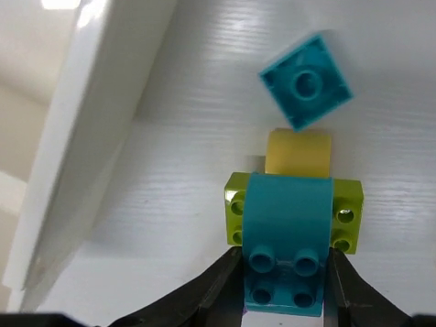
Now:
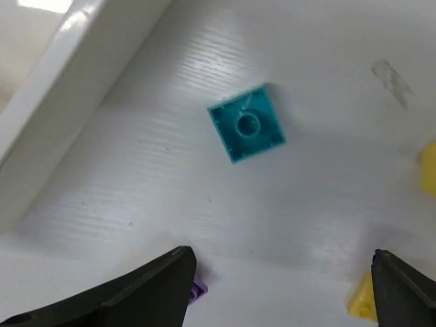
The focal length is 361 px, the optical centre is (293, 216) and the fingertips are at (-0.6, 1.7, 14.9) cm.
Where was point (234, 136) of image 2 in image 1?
[293, 100]
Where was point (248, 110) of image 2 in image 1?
[304, 67]
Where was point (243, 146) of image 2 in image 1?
[304, 110]
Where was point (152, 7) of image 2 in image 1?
out of view
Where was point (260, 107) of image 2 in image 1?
[317, 61]
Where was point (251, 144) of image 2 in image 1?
[313, 106]
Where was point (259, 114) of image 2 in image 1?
[318, 69]
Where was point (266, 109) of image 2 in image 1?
[324, 62]
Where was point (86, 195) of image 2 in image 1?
[148, 193]
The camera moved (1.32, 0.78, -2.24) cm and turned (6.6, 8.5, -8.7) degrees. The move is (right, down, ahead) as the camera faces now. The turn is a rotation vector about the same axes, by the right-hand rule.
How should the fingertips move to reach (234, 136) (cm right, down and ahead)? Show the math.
Match in image 1: (293, 100)
Lens distortion: small
Without the rotation = (293, 100) rotated by (-6.6, -8.5, 8.7) degrees = (254, 141)
Parallax in x = 254 - 234 = 20 px
Pixels from centre = 254 - 293 = -39 px
Depth = (focal length · move right - pixels from centre · move ahead) / parallax = (361 · 1.32 - (-39) · (-2.24)) / 20 = (476.52 - 87.36) / 20 = 389.16 / 20 = 19.5 cm
Right of the camera = (x - centre x) · depth / focal length = (234 - 293) · 19.5 / 361 = -3.2 cm
Down from the camera = (y - centre y) · depth / focal length = (136 - 216) · 19.5 / 361 = -4.3 cm
Offset = (right, down, depth) - fingertips = (-3.2, -4.3, 19.5) - (-0.6, 1.7, 14.9) = (-2.6, -6.0, 4.6) cm
Between the fingers? no
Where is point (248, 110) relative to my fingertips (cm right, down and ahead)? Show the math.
Match in image 1: (304, 67)
Lens distortion: small
Without the rotation = (304, 67) rotated by (-6.6, -8.5, 8.7) degrees = (270, 113)
Parallax in x = 270 - 248 = 22 px
Pixels from centre = 270 - 293 = -23 px
Depth = (focal length · move right - pixels from centre · move ahead) / parallax = (361 · 1.32 - (-23) · (-2.24)) / 22 = (476.52 - 51.52) / 22 = 425 / 22 = 19.3 cm
Right of the camera = (x - centre x) · depth / focal length = (248 - 293) · 19.3 / 361 = -2.4 cm
Down from the camera = (y - centre y) · depth / focal length = (110 - 216) · 19.3 / 361 = -5.7 cm
Offset = (right, down, depth) - fingertips = (-2.4, -5.7, 19.3) - (-0.6, 1.7, 14.9) = (-1.8, -7.4, 4.4) cm
Between the fingers? no
